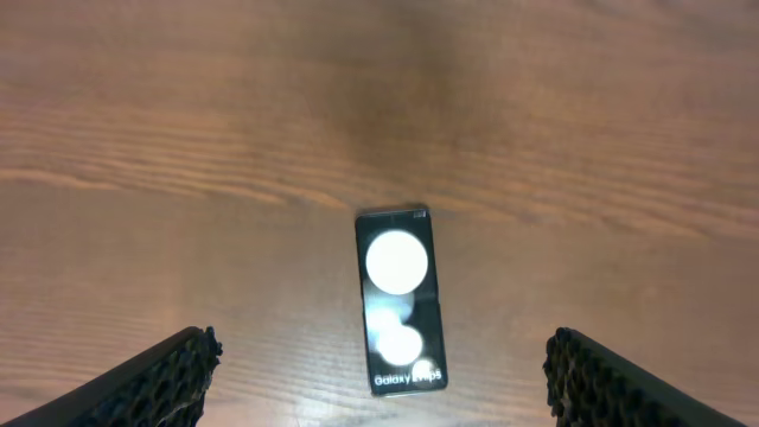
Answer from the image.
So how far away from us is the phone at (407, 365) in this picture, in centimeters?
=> Depth: 33.9 centimeters.
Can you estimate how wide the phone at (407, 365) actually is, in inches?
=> About 2.6 inches, judging by the image.
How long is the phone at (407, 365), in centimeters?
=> Around 16.1 centimeters, longest side.
